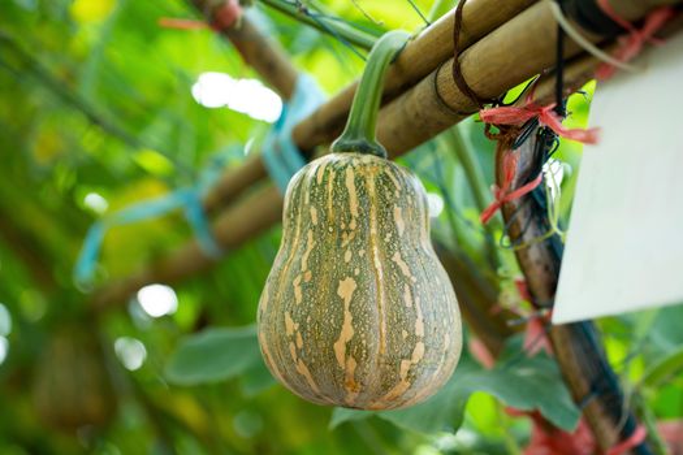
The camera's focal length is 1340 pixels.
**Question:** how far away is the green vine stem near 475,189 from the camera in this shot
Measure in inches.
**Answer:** The camera is 39.1 in from the green vine stem near 475,189.

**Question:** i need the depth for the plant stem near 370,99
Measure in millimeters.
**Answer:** I'd estimate 775 mm.

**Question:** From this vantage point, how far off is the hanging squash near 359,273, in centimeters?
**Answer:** It's about 76.2 cm away.

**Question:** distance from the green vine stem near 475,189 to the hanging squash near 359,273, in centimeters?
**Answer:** It comes to 25.4 cm.

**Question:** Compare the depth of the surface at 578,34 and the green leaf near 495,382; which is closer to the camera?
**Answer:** The surface at 578,34 is nearer.

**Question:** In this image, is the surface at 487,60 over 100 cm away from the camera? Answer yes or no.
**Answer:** no

